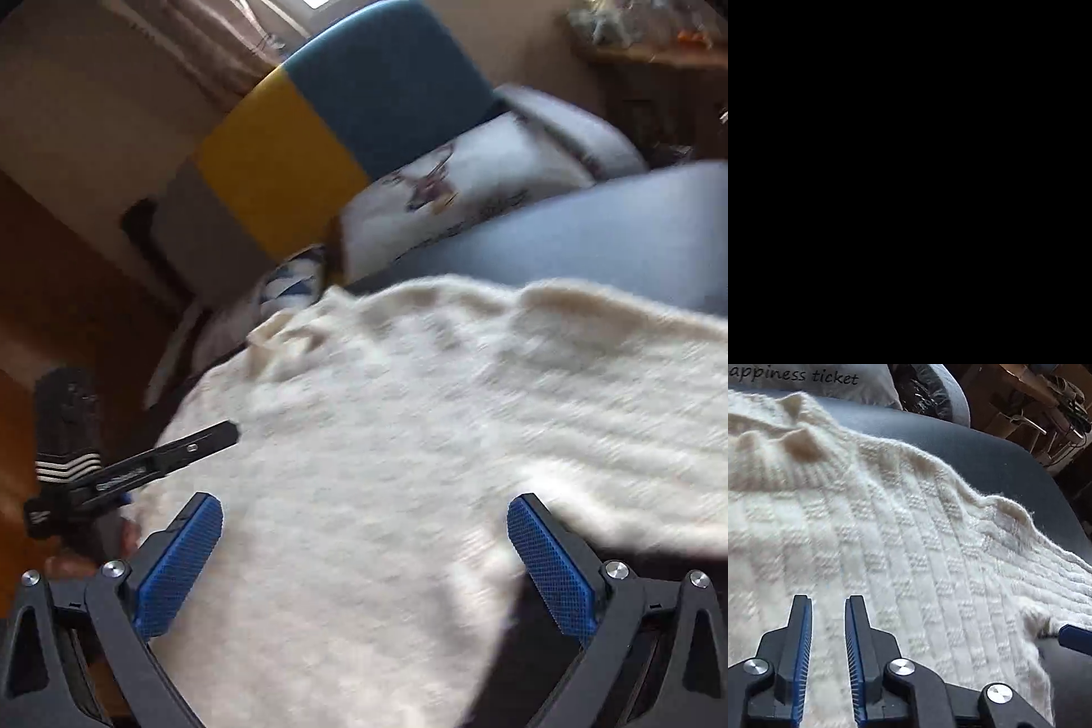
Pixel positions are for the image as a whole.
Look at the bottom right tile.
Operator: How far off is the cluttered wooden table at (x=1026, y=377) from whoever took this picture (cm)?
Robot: 100.2 cm
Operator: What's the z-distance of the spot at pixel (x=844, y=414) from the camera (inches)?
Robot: 11.7 in
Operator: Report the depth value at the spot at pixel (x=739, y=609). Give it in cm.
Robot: 14.4 cm
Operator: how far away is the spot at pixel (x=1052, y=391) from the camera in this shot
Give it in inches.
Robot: 51.7 in
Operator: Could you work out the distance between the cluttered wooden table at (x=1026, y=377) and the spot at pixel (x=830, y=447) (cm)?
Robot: 105.6 cm
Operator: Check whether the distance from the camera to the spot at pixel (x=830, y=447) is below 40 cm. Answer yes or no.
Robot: Yes
